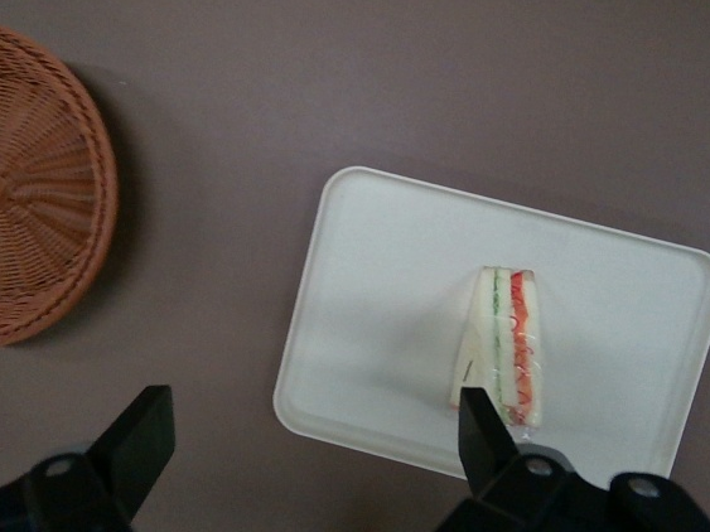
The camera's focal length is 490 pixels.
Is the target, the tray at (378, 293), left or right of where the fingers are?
right
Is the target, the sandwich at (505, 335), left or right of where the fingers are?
right
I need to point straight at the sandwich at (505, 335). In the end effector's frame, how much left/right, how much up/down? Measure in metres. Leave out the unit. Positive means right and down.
0.142, 0.077
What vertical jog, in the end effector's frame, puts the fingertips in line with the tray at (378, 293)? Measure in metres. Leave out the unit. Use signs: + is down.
0.051
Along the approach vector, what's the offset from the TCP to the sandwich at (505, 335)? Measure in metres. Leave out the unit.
0.250
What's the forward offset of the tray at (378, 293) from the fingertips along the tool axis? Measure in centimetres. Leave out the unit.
29.4
